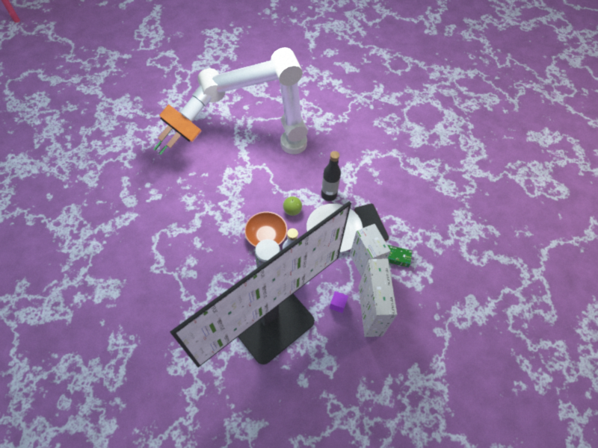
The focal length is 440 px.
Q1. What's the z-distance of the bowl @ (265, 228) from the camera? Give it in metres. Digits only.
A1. 1.54

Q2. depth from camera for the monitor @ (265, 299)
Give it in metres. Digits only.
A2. 1.15

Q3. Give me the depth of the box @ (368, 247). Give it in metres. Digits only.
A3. 1.33

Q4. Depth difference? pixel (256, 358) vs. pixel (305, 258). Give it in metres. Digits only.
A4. 0.19

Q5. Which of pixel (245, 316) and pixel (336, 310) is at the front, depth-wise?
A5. pixel (245, 316)

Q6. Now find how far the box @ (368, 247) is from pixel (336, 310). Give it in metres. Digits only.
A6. 0.23

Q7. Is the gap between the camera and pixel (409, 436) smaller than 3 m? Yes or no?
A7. Yes.

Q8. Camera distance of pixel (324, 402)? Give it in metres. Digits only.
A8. 1.27

